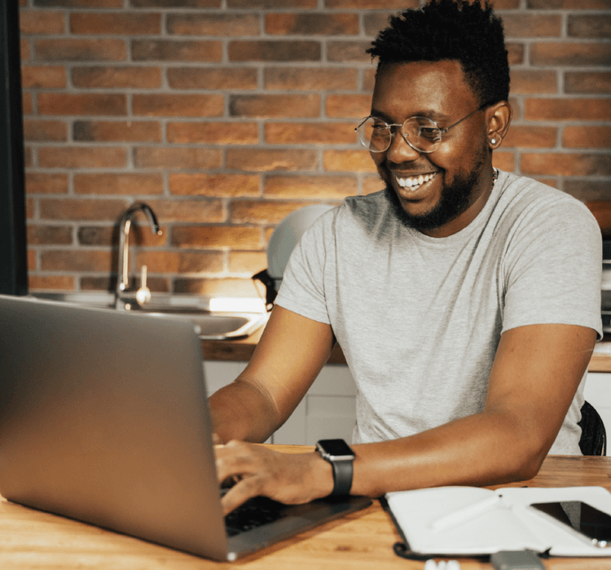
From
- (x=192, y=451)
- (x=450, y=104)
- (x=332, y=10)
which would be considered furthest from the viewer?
(x=332, y=10)

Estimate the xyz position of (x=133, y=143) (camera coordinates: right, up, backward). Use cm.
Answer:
(-62, 51, -222)

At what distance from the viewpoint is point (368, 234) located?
4.21 ft

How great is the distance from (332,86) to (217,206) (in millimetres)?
581

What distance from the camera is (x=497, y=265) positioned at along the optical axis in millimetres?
1108

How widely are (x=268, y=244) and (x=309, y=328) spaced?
2.81 ft

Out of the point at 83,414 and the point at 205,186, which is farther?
the point at 205,186

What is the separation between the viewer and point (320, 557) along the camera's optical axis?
64cm

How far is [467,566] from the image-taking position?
0.62 meters

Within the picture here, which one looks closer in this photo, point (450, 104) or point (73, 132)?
point (450, 104)

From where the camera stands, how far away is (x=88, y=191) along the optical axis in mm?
2246

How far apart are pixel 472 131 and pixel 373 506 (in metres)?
0.72

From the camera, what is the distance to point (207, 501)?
58cm

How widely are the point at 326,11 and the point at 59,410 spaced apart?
6.03 ft

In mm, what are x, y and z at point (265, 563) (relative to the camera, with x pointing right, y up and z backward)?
(-40, -282, -625)

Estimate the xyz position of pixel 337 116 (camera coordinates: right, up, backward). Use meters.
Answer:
(0.11, 0.59, -2.16)

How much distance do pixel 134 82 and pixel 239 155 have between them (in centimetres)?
46

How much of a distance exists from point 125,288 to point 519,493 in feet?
5.41

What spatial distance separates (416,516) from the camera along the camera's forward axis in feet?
2.27

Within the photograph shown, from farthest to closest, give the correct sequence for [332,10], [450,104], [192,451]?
[332,10], [450,104], [192,451]

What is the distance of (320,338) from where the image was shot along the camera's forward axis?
4.13 feet

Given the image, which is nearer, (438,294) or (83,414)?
(83,414)

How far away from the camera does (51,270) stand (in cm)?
228
